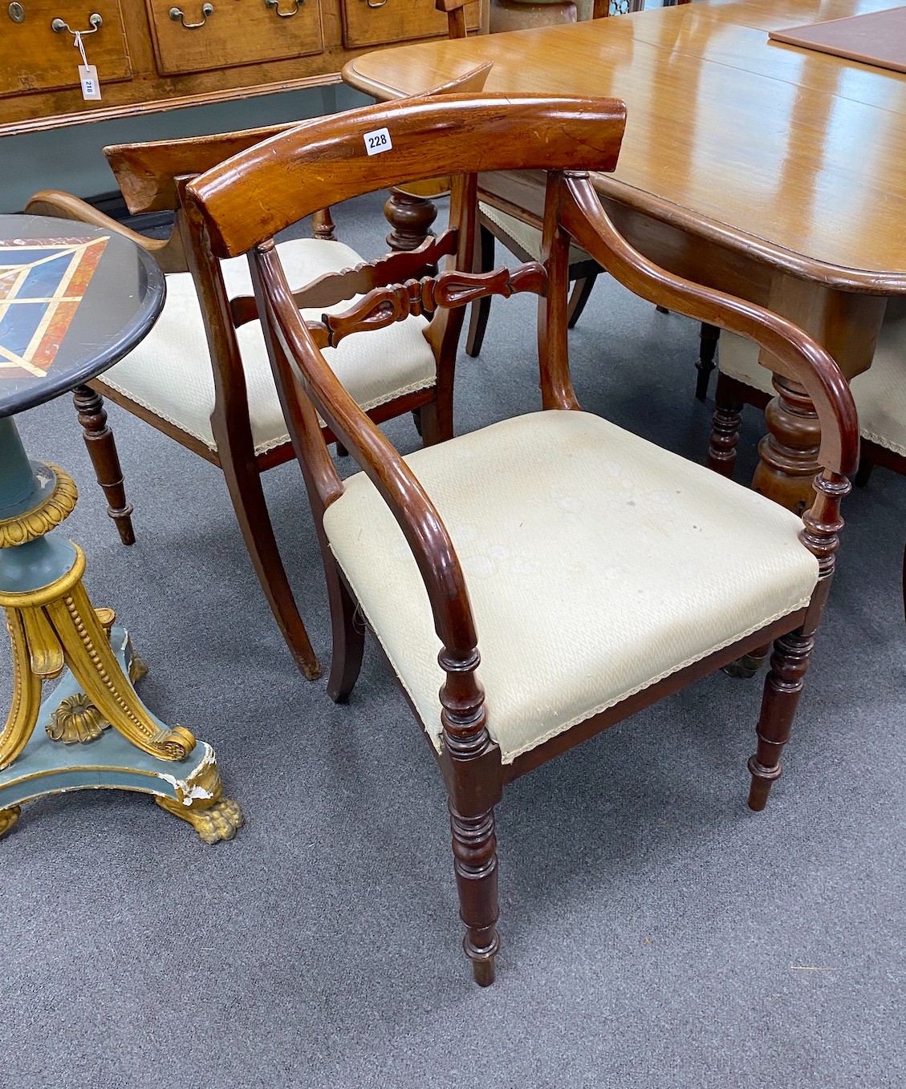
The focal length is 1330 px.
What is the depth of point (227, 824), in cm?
161.1
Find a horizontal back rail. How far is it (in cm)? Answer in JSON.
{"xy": [398, 154], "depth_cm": 135.0}
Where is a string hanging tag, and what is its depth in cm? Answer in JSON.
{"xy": [87, 73], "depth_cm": 260.3}
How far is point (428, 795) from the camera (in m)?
1.662
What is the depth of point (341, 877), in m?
1.573
